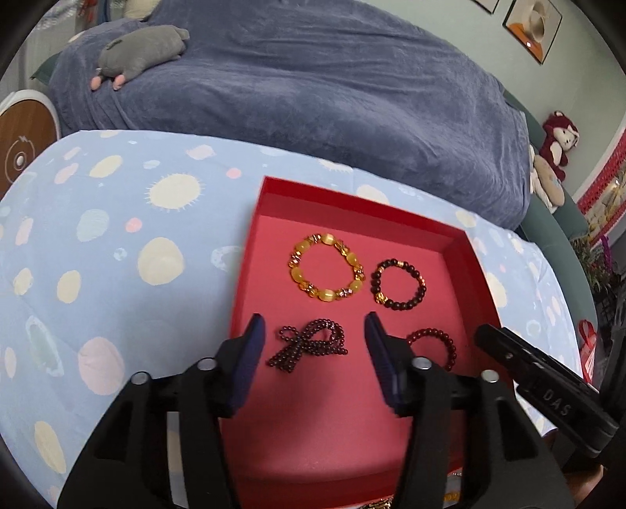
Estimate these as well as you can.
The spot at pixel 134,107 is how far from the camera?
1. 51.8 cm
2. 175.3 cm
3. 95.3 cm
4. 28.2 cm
1
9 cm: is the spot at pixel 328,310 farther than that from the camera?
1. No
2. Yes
2
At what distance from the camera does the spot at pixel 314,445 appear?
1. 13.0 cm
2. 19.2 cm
1
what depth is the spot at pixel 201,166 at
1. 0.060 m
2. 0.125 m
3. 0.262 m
3
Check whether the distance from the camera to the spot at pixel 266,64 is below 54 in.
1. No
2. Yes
2
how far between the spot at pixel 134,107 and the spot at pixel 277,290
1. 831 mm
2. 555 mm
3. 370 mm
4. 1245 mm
1
